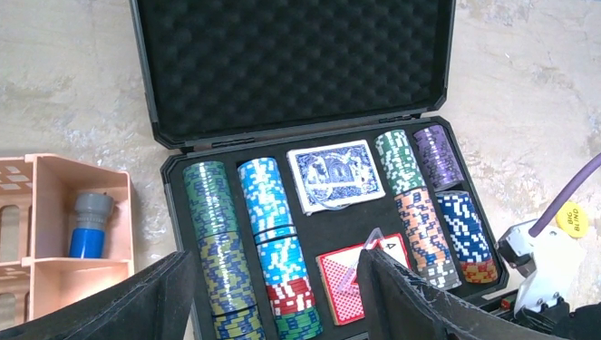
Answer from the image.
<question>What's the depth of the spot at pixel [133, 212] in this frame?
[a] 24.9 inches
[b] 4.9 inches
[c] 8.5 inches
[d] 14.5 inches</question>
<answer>d</answer>
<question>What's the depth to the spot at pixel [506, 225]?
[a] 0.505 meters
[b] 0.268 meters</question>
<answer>a</answer>
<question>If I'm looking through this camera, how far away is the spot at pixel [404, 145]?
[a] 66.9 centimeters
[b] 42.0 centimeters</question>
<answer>b</answer>
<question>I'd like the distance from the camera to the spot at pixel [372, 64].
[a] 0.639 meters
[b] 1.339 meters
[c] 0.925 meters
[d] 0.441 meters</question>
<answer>d</answer>
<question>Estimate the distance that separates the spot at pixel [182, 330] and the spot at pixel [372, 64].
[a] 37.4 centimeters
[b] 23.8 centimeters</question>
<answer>a</answer>
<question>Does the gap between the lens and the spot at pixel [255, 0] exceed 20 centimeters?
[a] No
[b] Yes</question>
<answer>b</answer>
